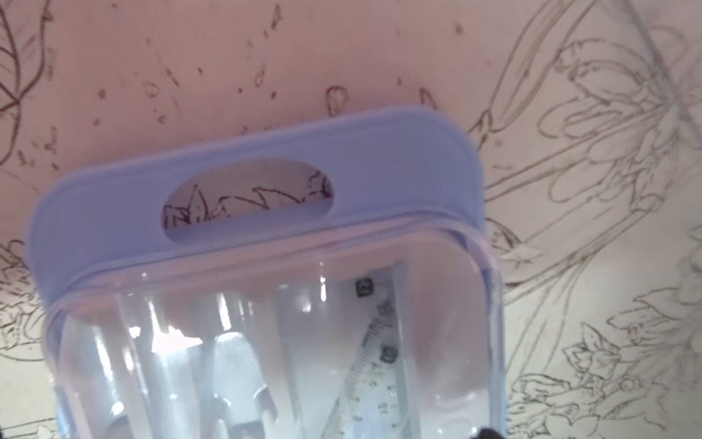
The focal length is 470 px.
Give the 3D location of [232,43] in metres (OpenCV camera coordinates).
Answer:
(-0.027, -0.037, 0.101)

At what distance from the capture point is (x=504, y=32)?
0.377 ft

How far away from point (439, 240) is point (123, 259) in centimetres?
6.7

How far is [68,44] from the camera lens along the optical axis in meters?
0.092

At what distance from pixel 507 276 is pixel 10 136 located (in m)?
0.130

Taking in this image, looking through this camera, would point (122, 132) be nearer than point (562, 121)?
Yes

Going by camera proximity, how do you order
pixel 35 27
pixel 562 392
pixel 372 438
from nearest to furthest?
pixel 35 27
pixel 372 438
pixel 562 392

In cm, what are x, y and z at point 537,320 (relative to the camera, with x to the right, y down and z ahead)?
(4.7, 2.5, 14.4)

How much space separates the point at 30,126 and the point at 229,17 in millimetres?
53

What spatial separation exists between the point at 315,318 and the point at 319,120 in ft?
0.140

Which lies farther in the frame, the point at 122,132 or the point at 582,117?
the point at 582,117

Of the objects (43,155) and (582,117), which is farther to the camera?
(582,117)

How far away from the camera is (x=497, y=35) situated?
11.5 cm

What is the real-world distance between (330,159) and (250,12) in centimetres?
3.6

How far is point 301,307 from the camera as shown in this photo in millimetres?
102

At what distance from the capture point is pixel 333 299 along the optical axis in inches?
4.08

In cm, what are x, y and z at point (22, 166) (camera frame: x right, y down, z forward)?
(-7.9, -1.2, 9.8)

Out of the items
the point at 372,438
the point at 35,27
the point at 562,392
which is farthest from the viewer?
the point at 562,392

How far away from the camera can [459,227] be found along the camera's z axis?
10.8 centimetres

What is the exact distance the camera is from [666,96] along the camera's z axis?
0.424 feet

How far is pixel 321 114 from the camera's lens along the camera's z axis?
0.364ft

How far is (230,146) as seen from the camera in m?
0.105

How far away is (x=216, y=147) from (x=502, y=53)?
6.8cm
